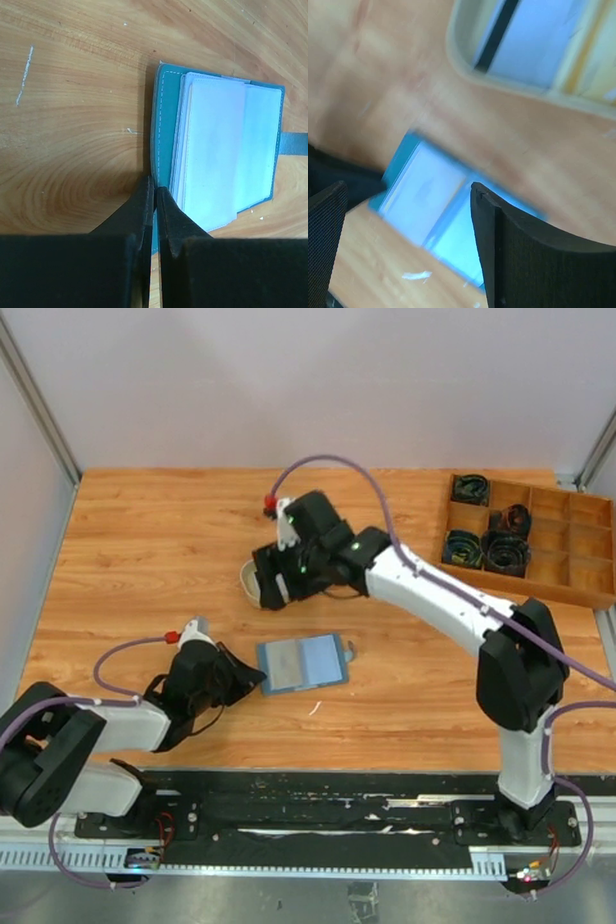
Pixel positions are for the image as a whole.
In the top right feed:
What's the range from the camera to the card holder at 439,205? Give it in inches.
Roughly 11.2 inches

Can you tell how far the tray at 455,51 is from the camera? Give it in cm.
Roughly 25.5 centimeters

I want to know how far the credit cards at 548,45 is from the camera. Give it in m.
Roughly 0.244 meters

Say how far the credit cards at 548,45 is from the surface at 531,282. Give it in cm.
Roughly 22.0 centimeters

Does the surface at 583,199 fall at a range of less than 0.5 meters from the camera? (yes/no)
Yes

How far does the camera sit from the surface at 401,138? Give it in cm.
Roughly 28.5 centimeters

